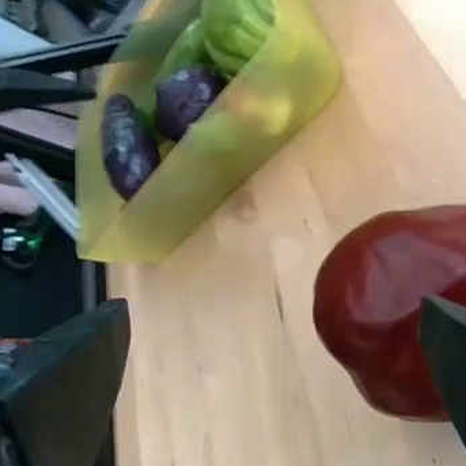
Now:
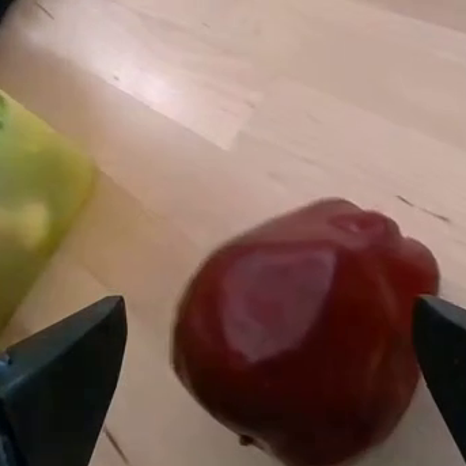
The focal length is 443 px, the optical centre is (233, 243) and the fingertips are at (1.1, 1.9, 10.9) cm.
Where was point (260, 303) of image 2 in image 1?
[380, 280]
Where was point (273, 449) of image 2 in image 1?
[353, 381]
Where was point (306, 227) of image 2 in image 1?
[459, 229]
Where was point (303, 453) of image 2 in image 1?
[372, 393]
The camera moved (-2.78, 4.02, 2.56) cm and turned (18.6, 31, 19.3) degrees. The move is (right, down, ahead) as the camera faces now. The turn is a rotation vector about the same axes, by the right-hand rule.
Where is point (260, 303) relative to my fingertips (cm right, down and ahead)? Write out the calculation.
Match in image 1: (380, 280)
Lens distortion: small
With the camera's turn undone = (380, 280) rotated by (-18.6, -31, -19.3) degrees = (168, 418)
Shift in y = 418 − 303 = 115 px
Pixels from centre = 418 − 243 = 175 px
Depth = (focal length × move down − pixels from centre × move ahead) ÷ shift = (443 × 4.02 − 175 × 2.56) ÷ 115 = (1780.86 − 448) ÷ 115 = 1332.86 ÷ 115 = 11.6 cm
Right of the camera = (x − centre x) × depth ÷ focal length = (260 − 233) × 11.6 ÷ 443 = 0.7 cm
Down from the camera = (y − centre y) × depth ÷ focal length = (303 − 243) × 11.6 ÷ 443 = 1.6 cm
Offset = (right, down, depth) − fingertips = (0.7, 1.6, 11.6) − (1.1, 1.9, 10.9) = (-0.4, -0.3, 0.7) cm
Would closing now pinch that exact spot? maybe
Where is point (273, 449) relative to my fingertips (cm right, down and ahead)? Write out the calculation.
Match in image 1: (353, 381)
Lens distortion: small
With the camera's turn undone = (353, 381) rotated by (-18.6, -31, -19.3) degrees = (182, 542)
Shift in y = 542 − 449 = 93 px
Pixels from centre = 542 − 243 = 299 px
Depth = (focal length × move down − pixels from centre × move ahead) ÷ shift = (443 × 4.02 − 299 × 2.56) ÷ 93 = (1780.86 − 765.44) ÷ 93 = 1015.42 ÷ 93 = 10.9 cm
Right of the camera = (x − centre x) × depth ÷ focal length = (273 − 233) × 10.9 ÷ 443 = 1.0 cm
Down from the camera = (y − centre y) × depth ÷ focal length = (449 − 243) × 10.9 ÷ 443 = 5.1 cm
Offset = (right, down, depth) − fingertips = (1.0, 5.1, 10.9) − (1.1, 1.9, 10.9) = (-0.1, 3.2, 0.0) cm
Would closing now pinch that exact spot? no
